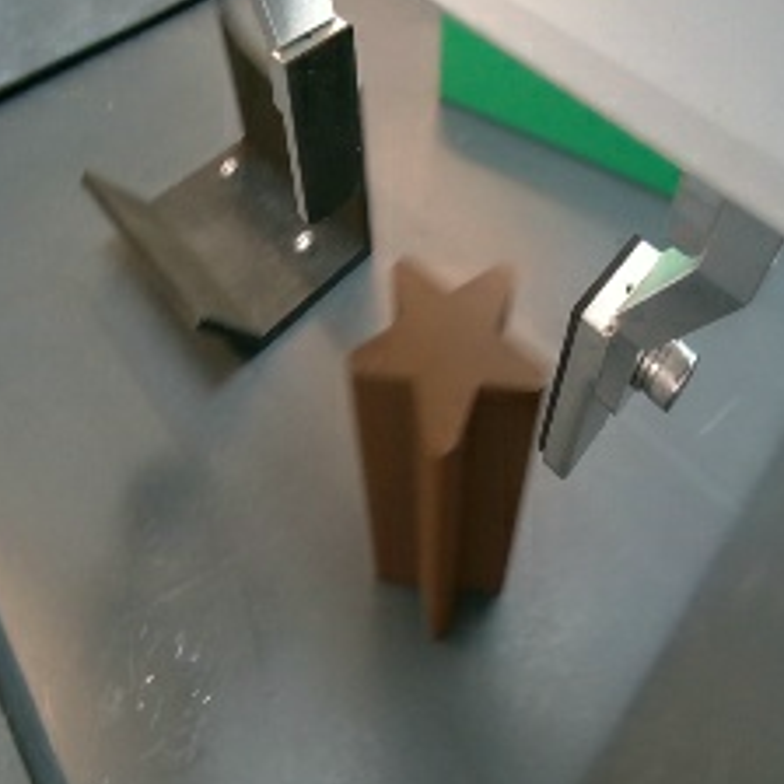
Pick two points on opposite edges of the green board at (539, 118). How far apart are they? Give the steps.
Physical size ≈ 14.6 cm
Opposite edges: (442, 54), (641, 185)
Size in the image = √((641 - 442)² + (185 - 54)²) = 238 px
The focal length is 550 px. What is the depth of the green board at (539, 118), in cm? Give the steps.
Depth = focal length × physical size / size in the image = 550 × 14.6 / 238 = 33.7 cm
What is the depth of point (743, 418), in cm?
25.6
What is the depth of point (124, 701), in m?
0.205
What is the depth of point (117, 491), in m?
0.247
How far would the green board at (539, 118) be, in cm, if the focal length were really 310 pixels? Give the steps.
Depth = focal length × physical size / size in the image = 310 × 14.6 / 238 = 19.0 cm
